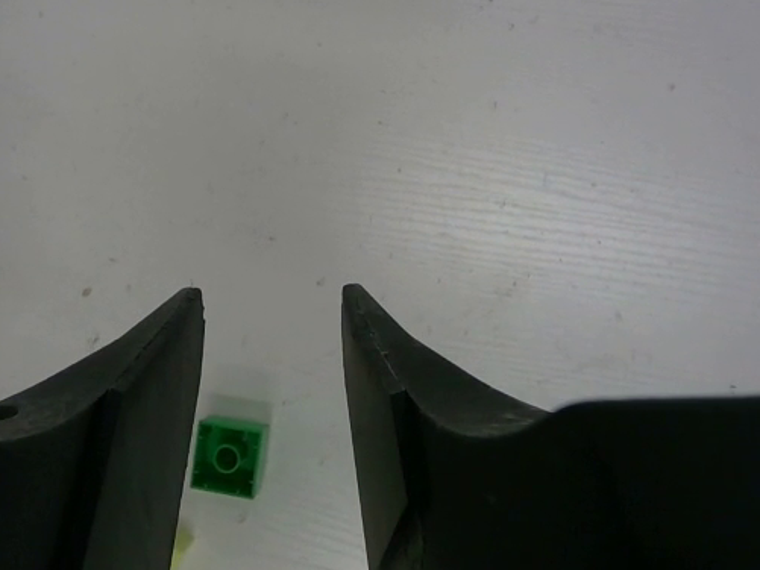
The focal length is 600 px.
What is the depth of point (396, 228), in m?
0.310
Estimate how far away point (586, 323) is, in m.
0.289
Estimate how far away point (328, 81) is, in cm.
32.9
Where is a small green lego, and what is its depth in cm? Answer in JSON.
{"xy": [231, 446], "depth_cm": 28.3}
